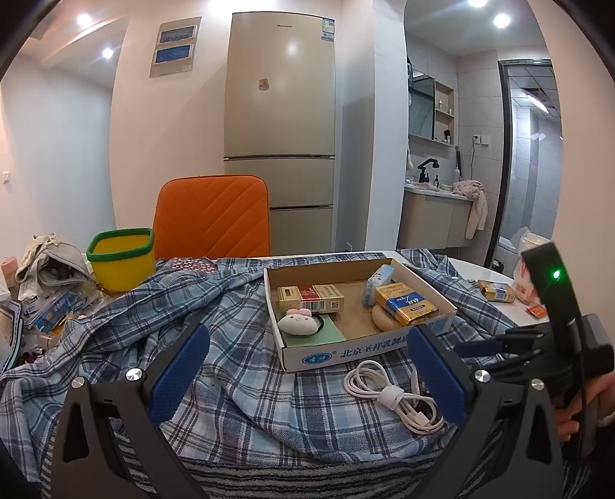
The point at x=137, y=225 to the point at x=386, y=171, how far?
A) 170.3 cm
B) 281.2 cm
A
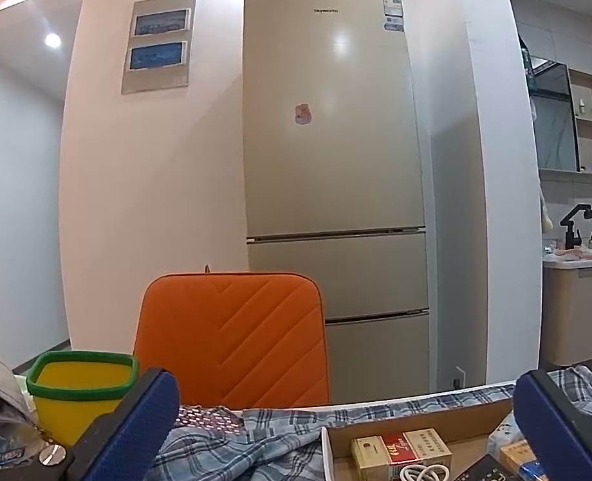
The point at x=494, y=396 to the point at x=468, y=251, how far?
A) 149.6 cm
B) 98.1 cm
B
